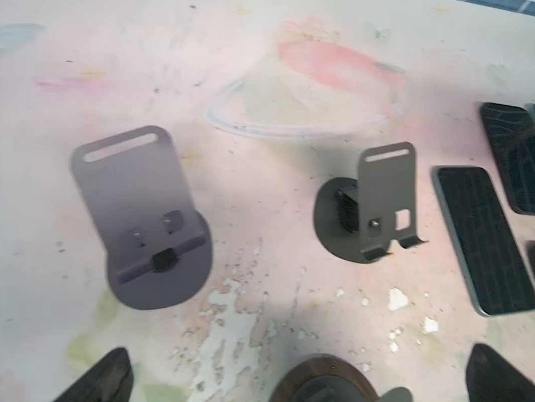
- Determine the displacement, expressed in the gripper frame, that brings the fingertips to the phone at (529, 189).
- Using the gripper's own axes, the move from the fingertips to the phone at (529, 189) is 28.5 cm right, 12.0 cm down and 28.7 cm forward.
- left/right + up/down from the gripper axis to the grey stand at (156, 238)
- Move the gripper 9.2 cm left and 5.6 cm down.
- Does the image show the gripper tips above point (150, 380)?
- Yes.
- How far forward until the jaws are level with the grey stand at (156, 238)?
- Roughly 12.3 cm.
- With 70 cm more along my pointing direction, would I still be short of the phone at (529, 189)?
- No
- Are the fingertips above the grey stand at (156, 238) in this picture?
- No.
